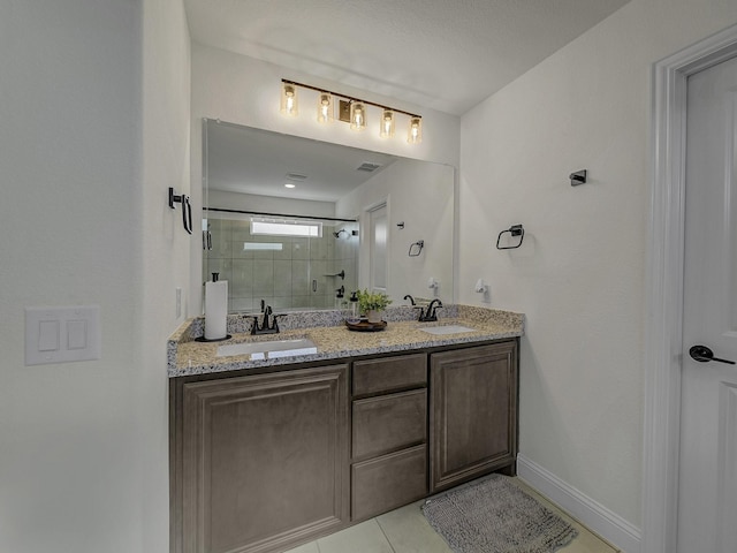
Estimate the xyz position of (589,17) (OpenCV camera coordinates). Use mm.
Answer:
(1075, -1260, 1582)

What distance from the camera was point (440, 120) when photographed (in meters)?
2.51

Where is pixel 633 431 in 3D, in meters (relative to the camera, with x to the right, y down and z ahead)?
(1.21, 0.71, 1.48)

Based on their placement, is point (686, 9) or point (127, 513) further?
point (686, 9)

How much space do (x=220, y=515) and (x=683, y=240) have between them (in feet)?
7.24

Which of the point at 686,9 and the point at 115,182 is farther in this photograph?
the point at 686,9

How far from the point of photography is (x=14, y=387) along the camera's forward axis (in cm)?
70

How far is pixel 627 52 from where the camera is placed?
4.94 feet

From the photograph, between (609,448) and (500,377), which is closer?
(609,448)

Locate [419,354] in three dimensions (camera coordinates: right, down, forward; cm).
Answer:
(27, 41, 171)

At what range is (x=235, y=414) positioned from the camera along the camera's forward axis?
132 cm

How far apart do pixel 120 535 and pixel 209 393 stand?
1.64 feet

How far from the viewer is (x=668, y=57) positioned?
4.42 ft

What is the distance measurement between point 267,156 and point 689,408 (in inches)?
96.2

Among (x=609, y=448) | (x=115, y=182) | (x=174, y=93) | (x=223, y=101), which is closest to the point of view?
(x=115, y=182)

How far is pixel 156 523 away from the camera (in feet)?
3.39

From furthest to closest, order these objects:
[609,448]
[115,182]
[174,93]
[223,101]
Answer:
1. [223,101]
2. [609,448]
3. [174,93]
4. [115,182]

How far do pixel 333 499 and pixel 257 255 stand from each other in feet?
4.49

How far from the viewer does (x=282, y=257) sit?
6.78ft

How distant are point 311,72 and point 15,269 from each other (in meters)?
1.86

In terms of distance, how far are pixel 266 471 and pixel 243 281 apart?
40.4 inches

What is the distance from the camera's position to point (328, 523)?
1.51m

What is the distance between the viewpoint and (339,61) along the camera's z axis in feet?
6.28
